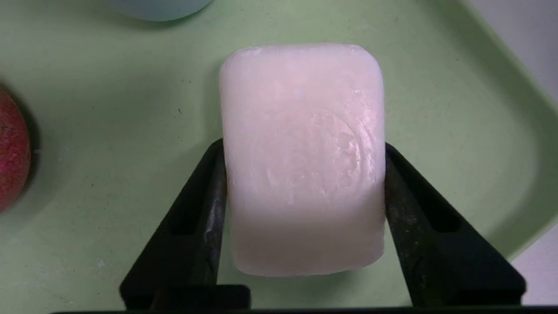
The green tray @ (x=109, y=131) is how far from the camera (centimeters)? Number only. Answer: 12.6
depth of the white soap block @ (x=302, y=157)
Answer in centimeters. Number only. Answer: 10.0
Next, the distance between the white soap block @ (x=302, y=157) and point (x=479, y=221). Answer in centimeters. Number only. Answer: 9.4
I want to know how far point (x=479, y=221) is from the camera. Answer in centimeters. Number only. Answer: 12.9
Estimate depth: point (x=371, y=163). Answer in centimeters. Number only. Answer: 10.4
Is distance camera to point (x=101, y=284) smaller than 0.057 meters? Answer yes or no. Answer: No.
